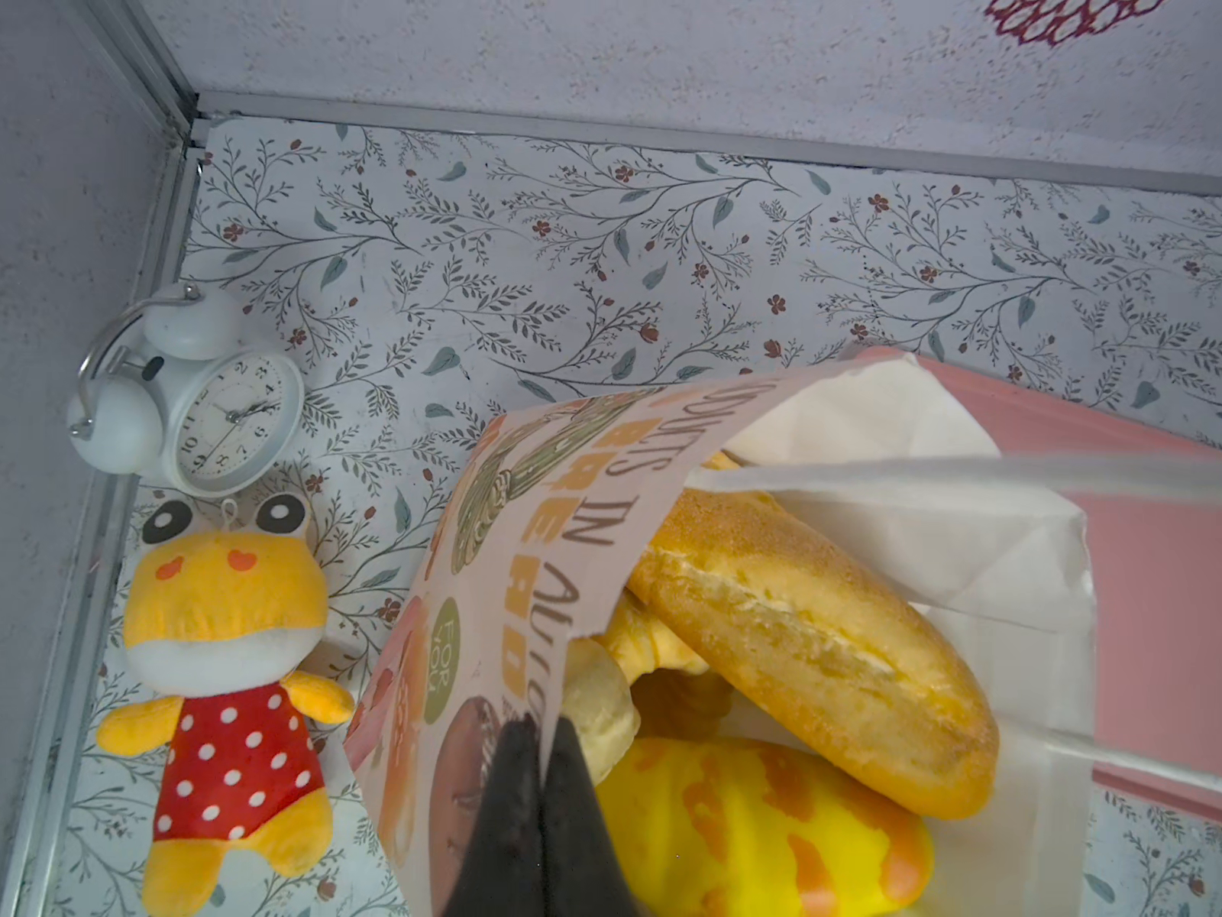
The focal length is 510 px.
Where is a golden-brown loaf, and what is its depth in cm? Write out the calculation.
Position in the image: (827, 651)
Edge pixels: (777, 720), (883, 585)
Size in pixels = √((883 - 777)² + (720 - 585)²) = 172 px
True size ≈ 5.0 cm
Distance from the camera = focal length · true size / size in pixels = 510 · 5.0 / 172 = 14.8 cm
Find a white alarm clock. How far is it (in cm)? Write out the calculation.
Position in the image: (185, 403)
Edge pixels: (164, 483), (217, 289)
Size in pixels = √((217 - 164)² + (483 - 289)²) = 201 px
True size ≈ 10.9 cm
Distance from the camera = focal length · true size / size in pixels = 510 · 10.9 / 201 = 27.7 cm
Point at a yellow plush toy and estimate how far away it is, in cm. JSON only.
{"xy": [226, 600], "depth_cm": 29.3}
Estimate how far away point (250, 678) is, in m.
0.299
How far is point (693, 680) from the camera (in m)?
0.181
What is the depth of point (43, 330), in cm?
38.0
